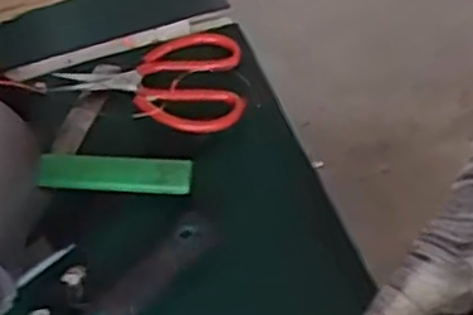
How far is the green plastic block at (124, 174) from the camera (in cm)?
56.4
